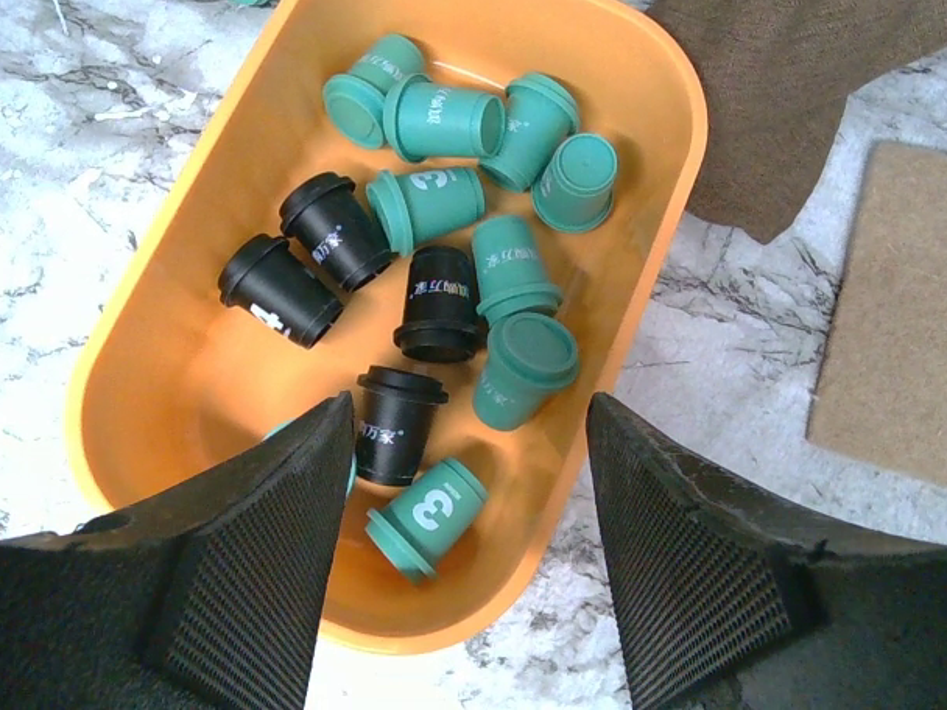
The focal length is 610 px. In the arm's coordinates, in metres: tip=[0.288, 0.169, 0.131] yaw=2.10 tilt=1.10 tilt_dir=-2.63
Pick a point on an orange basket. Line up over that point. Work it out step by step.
Orange basket: pixel (181, 383)
Where the gripper would land: (458, 441)
Offset right in the image ≈ -0.113 m
Offset up in the image ≈ 0.022 m
Image right, in the arm's axes = (cos(yaw), sin(yaw)) = (cos(2.10), sin(2.10)) = (-0.505, 0.863)
Image up, in the arm's axes = (-sin(yaw), cos(yaw)) = (-0.863, -0.505)
Move = offset right × image right + offset up × image up = -0.113 × (-0.505, 0.863) + 0.022 × (-0.863, -0.505) = (0.038, -0.109) m
Goal = tip + move = (0.288, 0.169) + (0.038, -0.109) = (0.326, 0.060) m
Distance to move = √(0.038² + (-0.109)²) = 0.115 m
Lined up before moving (within 0.02 m)? 0.115 ≥ 0.02, so no
